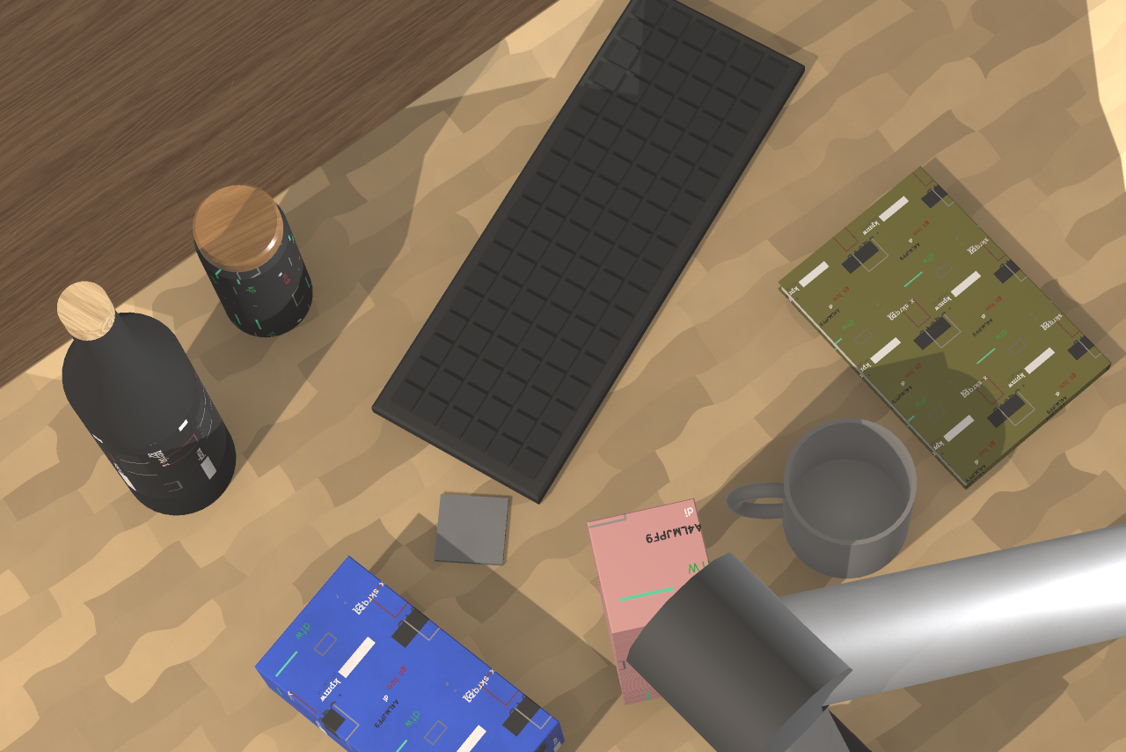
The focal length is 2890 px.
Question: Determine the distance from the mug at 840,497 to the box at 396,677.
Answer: Estimated: 0.3 metres.

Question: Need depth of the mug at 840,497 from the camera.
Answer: I'd say 1.9 metres.

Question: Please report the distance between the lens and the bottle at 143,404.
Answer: The depth is 1.7 metres.

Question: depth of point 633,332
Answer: Point 633,332 sits about 1.9 metres away.

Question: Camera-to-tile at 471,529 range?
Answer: Depth: 1.9 metres.

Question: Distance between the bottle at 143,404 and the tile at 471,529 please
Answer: Somewhere around 0.3 metres.

